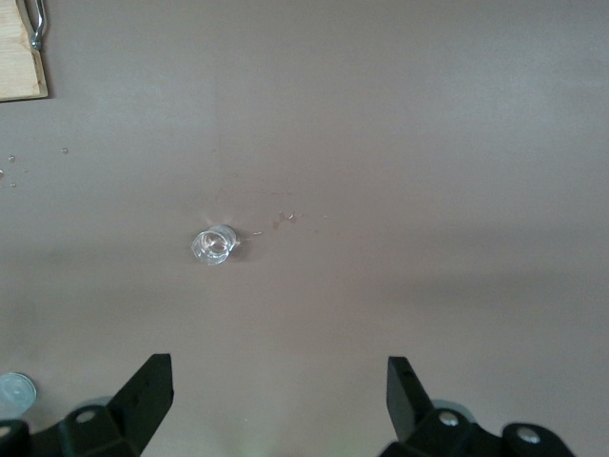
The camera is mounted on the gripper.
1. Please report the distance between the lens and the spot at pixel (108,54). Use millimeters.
~509 mm.
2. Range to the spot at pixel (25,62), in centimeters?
~50 cm.
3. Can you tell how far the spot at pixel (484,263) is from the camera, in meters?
~0.56 m.
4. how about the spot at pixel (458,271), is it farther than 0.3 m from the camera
Yes.
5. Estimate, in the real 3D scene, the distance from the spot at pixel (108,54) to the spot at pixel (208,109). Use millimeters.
~156 mm.
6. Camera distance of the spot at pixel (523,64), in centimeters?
~50 cm.
